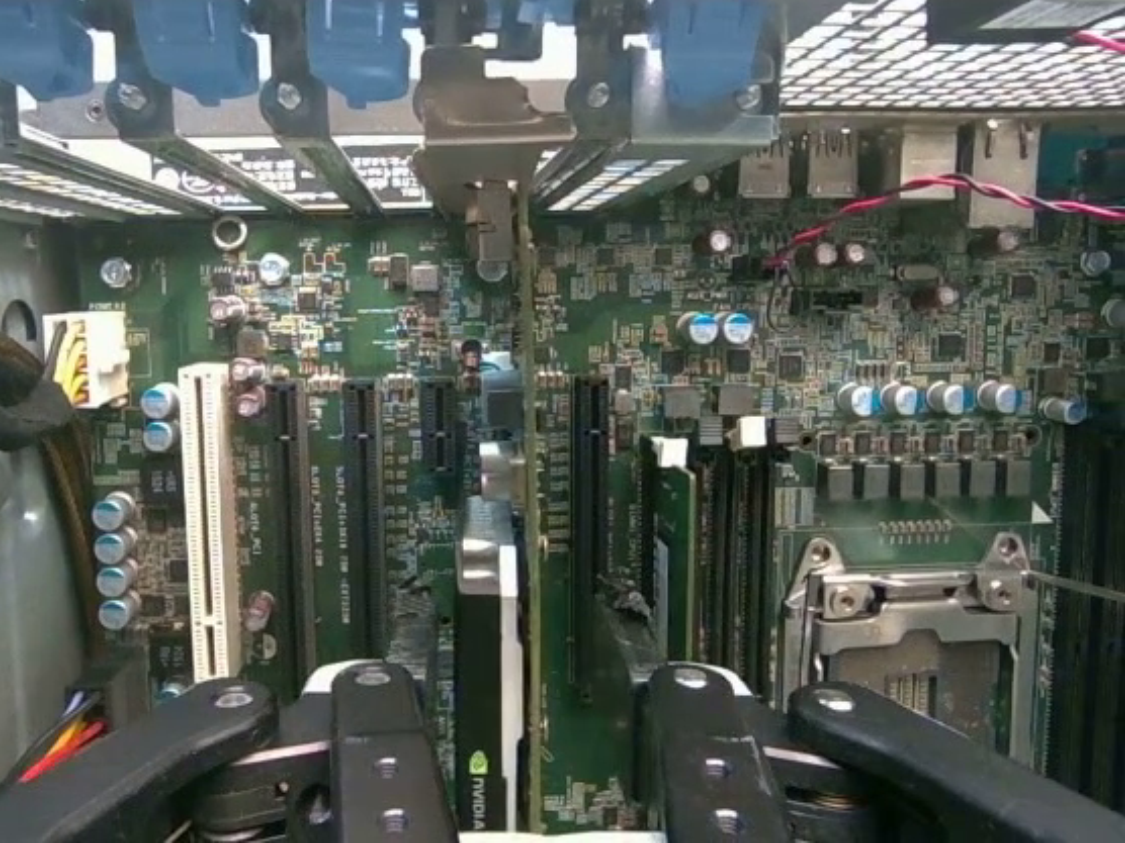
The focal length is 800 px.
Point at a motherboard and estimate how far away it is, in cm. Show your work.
Position in the image: (737, 459)
Edge pixels: (98, 551), (1063, 460)
Size in pixels = sqrt((1063 - 98)^2 + (551 - 460)^2) = 969 px
Actual size: about 27.2 cm
Distance = focal length * actual size / size in pixels = 800 * 27.2 / 969 = 22.5 cm
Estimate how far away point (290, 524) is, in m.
0.218
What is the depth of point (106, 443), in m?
0.215
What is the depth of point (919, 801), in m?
0.086
